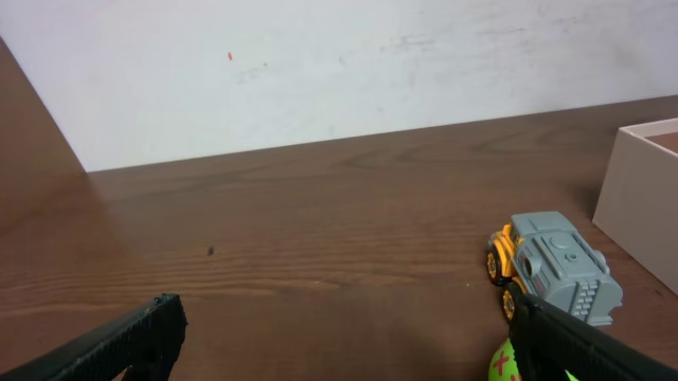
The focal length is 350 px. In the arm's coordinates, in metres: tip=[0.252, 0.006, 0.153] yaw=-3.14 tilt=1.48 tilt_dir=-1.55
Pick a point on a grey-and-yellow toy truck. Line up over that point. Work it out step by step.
Grey-and-yellow toy truck: at (542, 258)
Spot straight below the gripper: below the image
Offset right in the image ≈ 0.123 m
Offset up in the image ≈ 0.110 m
Image right, in the arm's axes = (cos(yaw), sin(yaw)) = (cos(-3.14), sin(-3.14)) = (-1.000, -0.002)
Image up, in the arm's axes = (-sin(yaw), cos(yaw)) = (0.002, -1.000)
Move = offset right × image right + offset up × image up = 0.123 × (-1.000, -0.002) + 0.110 × (0.002, -1.000) = (-0.123, -0.110) m
Target = tip + move = (0.252, 0.006) + (-0.123, -0.110) = (0.129, -0.104) m
Distance to move = √((-0.123)² + (-0.110)²) = 0.165 m
Lined up to begin with (within 0.02 m)? 0.165 ≥ 0.02, so no
